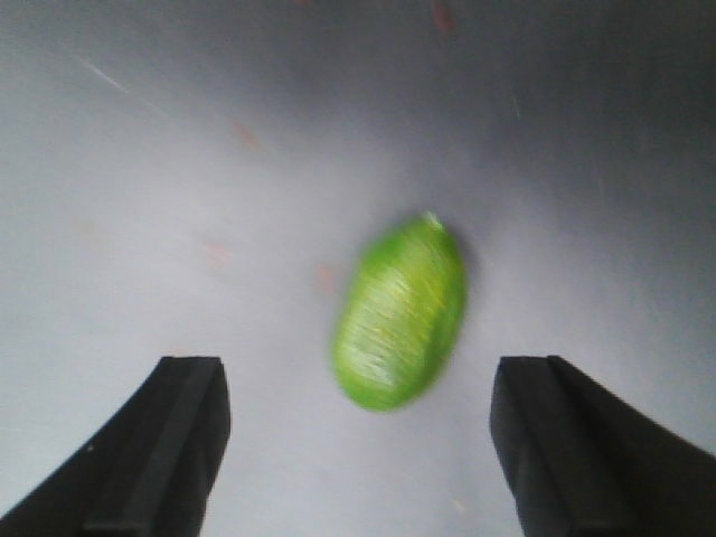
The camera's distance to the surface at x=391, y=497 comes out to 0.259m.
From where the picture was taken, the surface at x=618, y=125 is about 0.256m away.
Seen from the camera, the surface at x=85, y=222 lies at a depth of 0.274m.
The surface at x=577, y=46 lies at roughly 0.260m from the camera.
